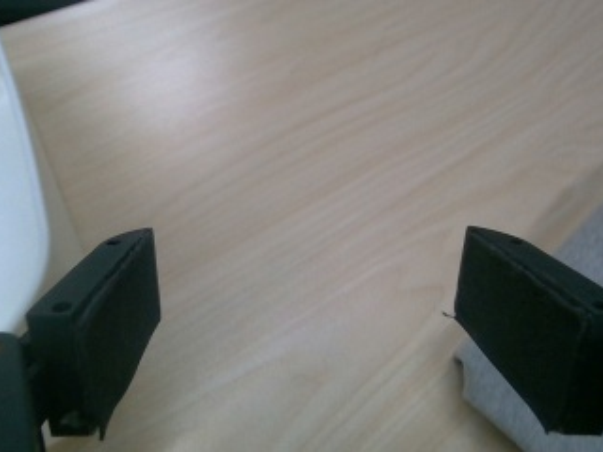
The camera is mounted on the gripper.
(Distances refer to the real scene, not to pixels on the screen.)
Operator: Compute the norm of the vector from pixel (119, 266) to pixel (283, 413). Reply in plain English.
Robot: Straight-line distance, pixel (119, 266) to pixel (283, 413): 126 mm.
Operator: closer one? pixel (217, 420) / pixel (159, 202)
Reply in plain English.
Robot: When pixel (217, 420) and pixel (159, 202) are compared by distance to the camera, the closer is pixel (217, 420).
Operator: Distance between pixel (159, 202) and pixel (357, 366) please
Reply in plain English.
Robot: Straight-line distance, pixel (159, 202) to pixel (357, 366): 138 mm.
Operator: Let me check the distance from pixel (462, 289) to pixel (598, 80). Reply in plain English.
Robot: The 3D distance between pixel (462, 289) and pixel (598, 80) comes to 330 mm.
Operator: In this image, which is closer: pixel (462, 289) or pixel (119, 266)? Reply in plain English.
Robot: Of pixel (462, 289) and pixel (119, 266), the lower depth value goes to pixel (119, 266).
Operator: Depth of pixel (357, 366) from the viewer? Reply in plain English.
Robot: The z-distance from the camera to pixel (357, 366) is 192 mm.
